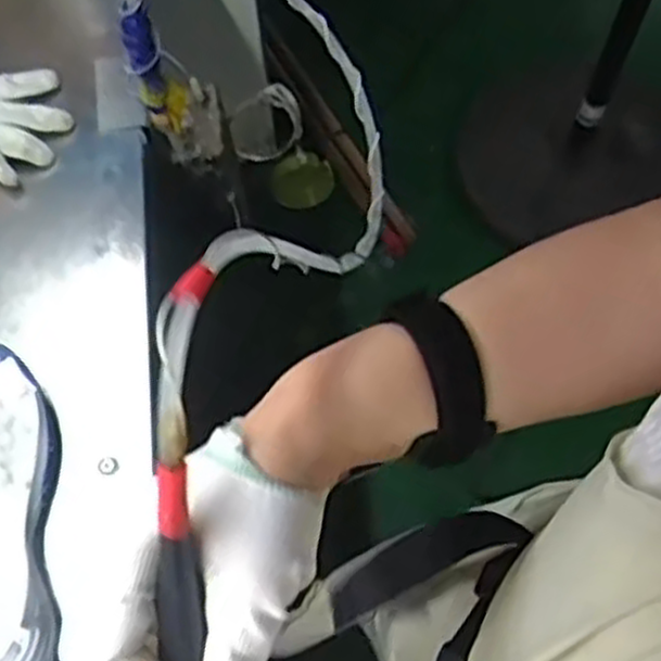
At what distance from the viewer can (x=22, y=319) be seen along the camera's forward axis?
766 mm

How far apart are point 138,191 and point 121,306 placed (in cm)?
12.1

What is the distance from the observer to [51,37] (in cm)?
101.6

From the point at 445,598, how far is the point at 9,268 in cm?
53.5

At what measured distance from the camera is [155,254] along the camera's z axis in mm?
836

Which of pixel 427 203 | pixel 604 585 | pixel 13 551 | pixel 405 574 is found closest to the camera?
pixel 604 585

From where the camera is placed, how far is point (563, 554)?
29.9 centimetres

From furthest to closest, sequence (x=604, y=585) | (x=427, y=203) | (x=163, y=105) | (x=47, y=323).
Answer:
(x=427, y=203) → (x=163, y=105) → (x=47, y=323) → (x=604, y=585)

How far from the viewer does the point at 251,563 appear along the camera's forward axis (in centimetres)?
28.1

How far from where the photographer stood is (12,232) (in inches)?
31.89

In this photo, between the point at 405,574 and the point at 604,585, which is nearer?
the point at 604,585

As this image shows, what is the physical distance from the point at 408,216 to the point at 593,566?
1400mm

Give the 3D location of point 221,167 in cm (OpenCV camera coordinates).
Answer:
(-11.8, -17.4, 94.8)

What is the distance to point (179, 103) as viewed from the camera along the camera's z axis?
2.811 ft

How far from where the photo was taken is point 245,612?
0.282 metres

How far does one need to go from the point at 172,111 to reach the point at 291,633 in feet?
1.750

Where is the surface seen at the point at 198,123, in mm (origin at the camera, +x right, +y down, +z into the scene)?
(-141, -217, 925)

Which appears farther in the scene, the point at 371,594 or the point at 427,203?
the point at 427,203

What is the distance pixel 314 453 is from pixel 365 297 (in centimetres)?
122.1

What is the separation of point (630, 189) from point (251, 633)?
1.670 m

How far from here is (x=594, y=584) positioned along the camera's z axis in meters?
0.275

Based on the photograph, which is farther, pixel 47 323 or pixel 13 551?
pixel 47 323

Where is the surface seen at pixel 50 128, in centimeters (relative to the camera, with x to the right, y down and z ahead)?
(-27.3, -19.5, 84.6)
